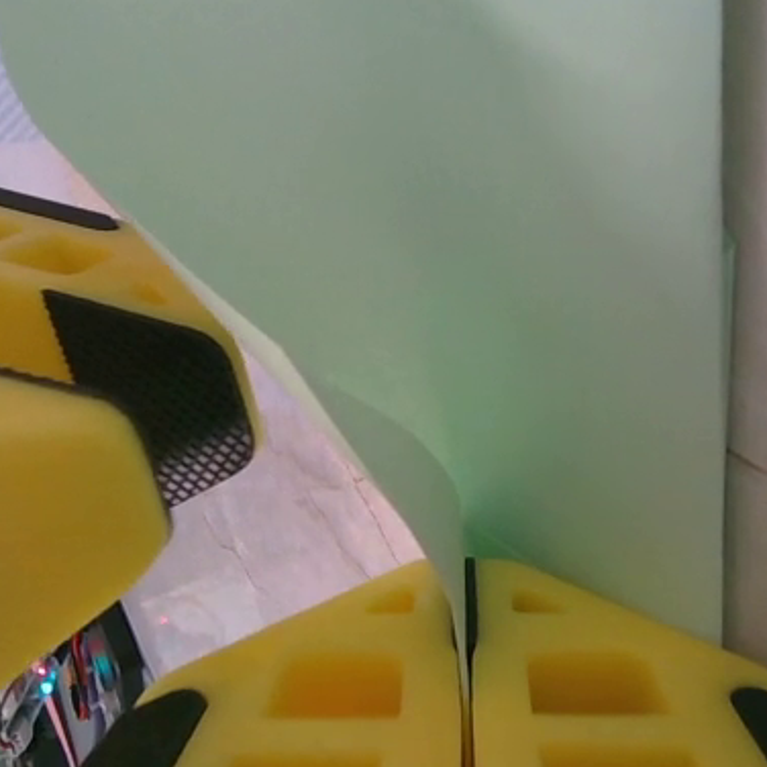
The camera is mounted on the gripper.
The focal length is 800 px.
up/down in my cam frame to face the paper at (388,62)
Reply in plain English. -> Up.
